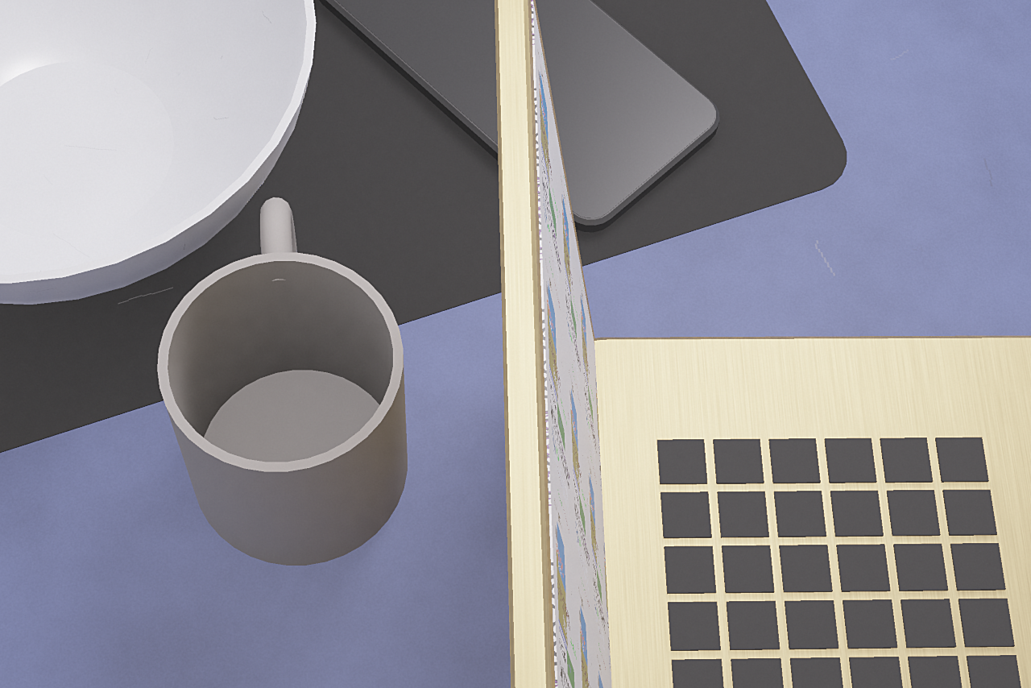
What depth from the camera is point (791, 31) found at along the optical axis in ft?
2.242

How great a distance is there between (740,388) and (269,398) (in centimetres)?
16.2

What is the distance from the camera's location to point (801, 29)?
2.244ft

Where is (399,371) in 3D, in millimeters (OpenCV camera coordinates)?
(-34, 8, 520)

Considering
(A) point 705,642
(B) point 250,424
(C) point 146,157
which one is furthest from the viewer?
(C) point 146,157

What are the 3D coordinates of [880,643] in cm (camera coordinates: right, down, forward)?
(11.7, 9.6, 56.0)

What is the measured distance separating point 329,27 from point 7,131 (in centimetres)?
12.7

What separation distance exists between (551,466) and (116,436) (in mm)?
265

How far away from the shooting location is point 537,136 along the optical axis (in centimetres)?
40.7

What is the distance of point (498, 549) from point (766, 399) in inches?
4.13

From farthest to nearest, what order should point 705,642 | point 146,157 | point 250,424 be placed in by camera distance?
point 146,157
point 250,424
point 705,642

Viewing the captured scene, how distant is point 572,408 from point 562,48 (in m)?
0.246

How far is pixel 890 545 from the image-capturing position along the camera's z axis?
0.576m

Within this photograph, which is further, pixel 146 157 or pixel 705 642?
pixel 146 157

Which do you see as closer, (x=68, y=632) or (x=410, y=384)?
(x=68, y=632)

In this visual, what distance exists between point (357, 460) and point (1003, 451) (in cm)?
22.5

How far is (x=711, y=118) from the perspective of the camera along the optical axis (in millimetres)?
653

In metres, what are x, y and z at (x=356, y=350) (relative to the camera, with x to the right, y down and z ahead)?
(-0.053, 0.002, 0.577)

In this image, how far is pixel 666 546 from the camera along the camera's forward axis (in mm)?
572

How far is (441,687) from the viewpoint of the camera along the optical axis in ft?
1.841

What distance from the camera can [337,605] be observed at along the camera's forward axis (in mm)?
572

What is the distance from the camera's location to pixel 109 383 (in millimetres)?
604
